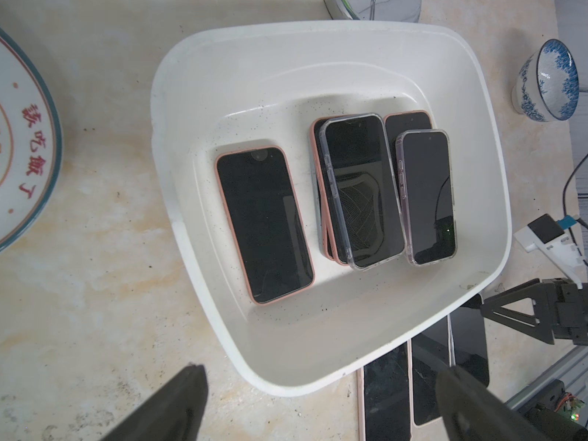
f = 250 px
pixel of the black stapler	Not visible
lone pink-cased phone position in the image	(264, 224)
